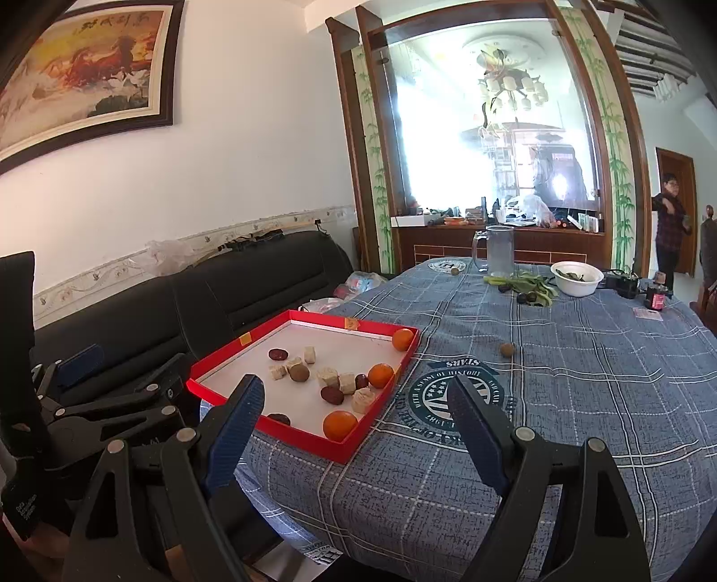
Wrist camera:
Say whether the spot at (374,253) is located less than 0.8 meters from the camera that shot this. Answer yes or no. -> No
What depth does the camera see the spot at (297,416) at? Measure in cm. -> About 28 centimeters.
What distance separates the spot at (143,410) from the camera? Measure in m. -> That's 0.10 meters.
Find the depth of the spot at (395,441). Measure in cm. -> It's about 24 centimeters away.
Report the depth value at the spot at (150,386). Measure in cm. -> I'd estimate 11 centimeters.
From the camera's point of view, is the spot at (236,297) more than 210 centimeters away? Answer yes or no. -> No
